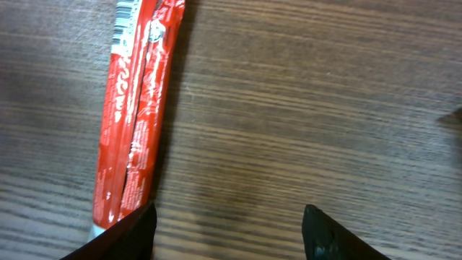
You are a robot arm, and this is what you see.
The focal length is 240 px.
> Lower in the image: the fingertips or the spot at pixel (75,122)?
The fingertips are lower in the image.
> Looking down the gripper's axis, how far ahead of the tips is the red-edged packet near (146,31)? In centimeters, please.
About 3.9 cm along the axis.
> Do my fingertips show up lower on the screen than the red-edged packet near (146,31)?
Yes.
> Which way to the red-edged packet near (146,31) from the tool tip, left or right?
My answer: left.
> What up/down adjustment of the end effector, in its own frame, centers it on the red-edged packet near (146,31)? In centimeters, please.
Move 6.8 cm up.
